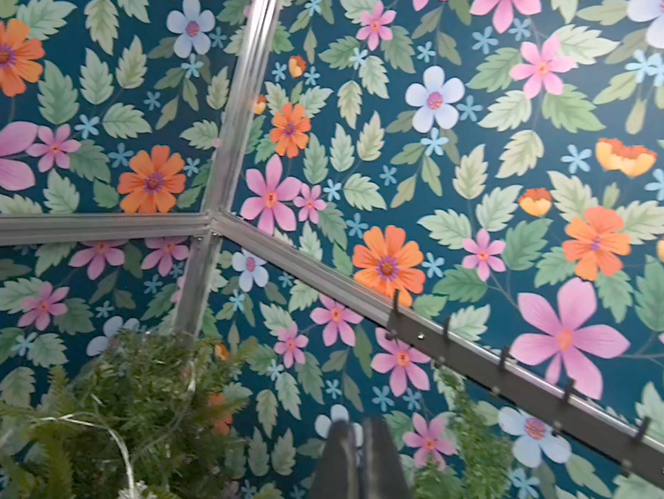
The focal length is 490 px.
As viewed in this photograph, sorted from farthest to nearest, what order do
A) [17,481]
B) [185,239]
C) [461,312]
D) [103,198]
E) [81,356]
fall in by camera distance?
[185,239]
[81,356]
[103,198]
[461,312]
[17,481]

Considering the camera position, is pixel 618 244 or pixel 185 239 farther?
pixel 185 239

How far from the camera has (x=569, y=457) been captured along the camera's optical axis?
0.630 meters

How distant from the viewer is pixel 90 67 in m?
0.636

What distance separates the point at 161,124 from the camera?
2.486 feet

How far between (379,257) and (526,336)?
0.223m

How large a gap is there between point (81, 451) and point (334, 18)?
0.621 m

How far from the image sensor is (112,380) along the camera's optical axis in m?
0.478

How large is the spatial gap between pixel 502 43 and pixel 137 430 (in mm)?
578

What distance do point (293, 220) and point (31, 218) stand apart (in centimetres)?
37.2

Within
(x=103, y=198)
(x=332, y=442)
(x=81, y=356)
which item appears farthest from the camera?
(x=81, y=356)

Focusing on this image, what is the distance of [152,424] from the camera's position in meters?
0.449

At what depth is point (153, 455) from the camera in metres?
0.437

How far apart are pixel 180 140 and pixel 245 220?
0.173 metres

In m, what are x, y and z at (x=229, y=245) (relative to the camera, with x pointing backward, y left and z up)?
(-0.907, 0.185, 0.013)

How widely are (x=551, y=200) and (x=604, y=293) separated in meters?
0.116

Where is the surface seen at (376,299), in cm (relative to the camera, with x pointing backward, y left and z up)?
(-72.5, -6.8, -6.3)

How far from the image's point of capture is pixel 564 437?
63.1cm

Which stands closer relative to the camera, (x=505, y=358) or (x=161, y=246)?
(x=505, y=358)

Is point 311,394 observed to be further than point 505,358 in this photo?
Yes

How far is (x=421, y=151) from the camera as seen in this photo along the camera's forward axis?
684 millimetres

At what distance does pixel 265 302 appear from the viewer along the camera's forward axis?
2.852ft

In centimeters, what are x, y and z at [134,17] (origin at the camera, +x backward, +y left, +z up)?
(-65.3, 27.8, 30.5)
